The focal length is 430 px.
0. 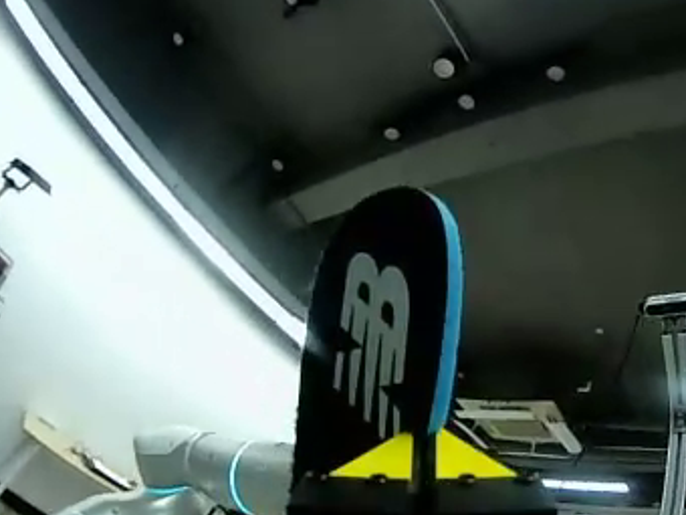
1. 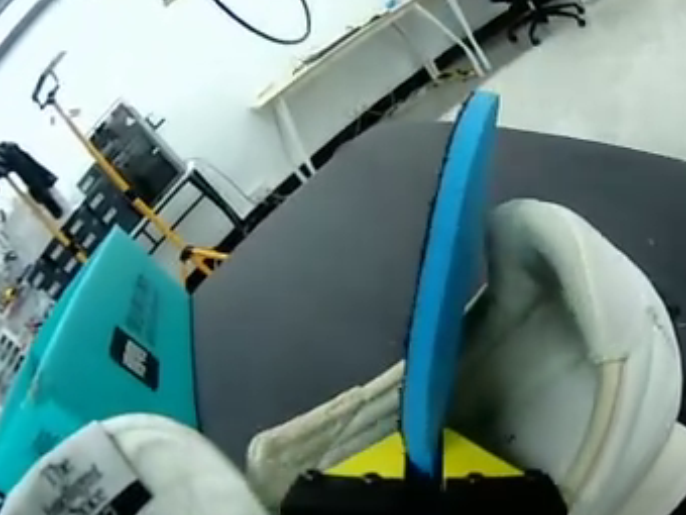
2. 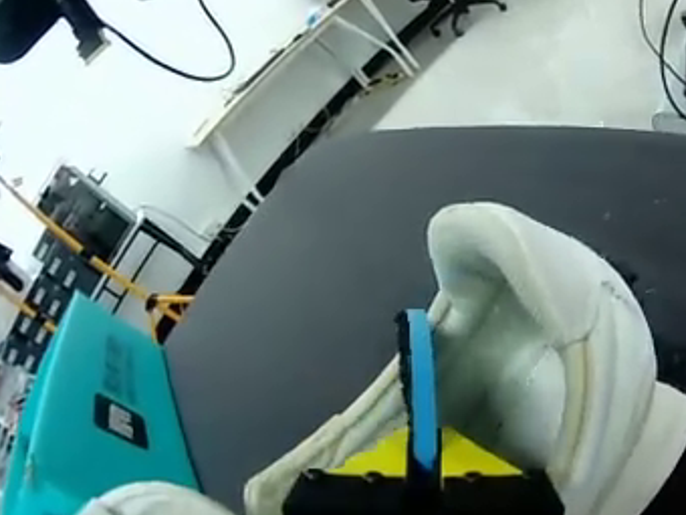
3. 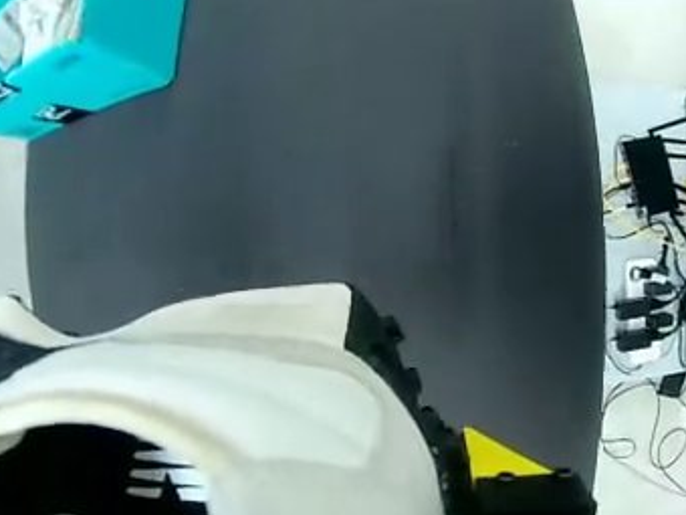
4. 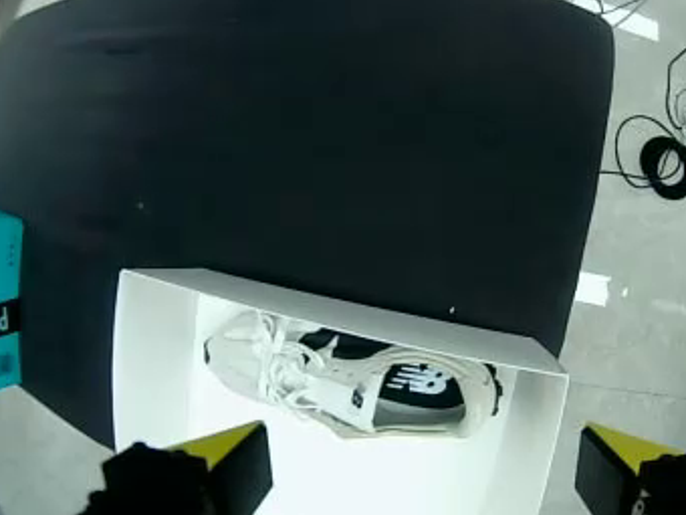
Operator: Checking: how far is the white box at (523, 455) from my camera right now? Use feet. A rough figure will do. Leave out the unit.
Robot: 1
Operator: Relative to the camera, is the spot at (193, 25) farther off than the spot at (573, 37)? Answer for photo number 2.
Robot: Yes.
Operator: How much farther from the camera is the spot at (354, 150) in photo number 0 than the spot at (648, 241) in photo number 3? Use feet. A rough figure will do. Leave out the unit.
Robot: 6
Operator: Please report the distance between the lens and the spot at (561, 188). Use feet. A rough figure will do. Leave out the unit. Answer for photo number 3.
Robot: 1
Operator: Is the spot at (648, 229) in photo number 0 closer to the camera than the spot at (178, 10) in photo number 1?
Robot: Yes.
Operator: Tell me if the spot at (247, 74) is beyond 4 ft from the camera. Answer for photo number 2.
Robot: Yes.
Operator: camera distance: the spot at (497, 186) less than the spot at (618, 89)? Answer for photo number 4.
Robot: Yes.
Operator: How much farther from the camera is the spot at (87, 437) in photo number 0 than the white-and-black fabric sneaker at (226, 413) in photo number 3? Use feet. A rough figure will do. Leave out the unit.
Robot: 7
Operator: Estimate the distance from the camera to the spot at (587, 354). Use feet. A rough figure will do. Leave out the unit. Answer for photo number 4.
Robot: 4
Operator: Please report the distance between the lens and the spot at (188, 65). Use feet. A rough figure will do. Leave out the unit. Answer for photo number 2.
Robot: 9
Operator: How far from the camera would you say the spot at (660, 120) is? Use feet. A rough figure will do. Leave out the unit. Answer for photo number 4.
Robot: 3
